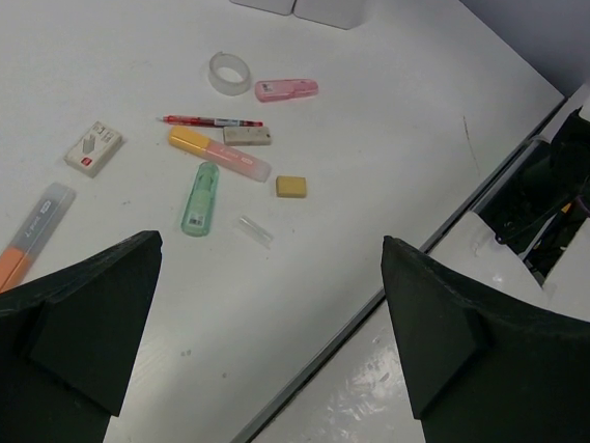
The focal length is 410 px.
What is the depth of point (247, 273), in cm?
41.5
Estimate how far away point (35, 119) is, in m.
0.427
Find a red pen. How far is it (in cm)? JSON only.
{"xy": [173, 120], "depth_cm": 46.4}
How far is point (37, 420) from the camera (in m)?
0.078
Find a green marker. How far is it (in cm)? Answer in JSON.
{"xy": [196, 224], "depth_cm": 40.9}
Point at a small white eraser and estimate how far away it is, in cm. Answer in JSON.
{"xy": [88, 157], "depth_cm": 40.8}
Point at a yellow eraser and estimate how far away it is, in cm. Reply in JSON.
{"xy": [288, 186], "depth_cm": 45.8}
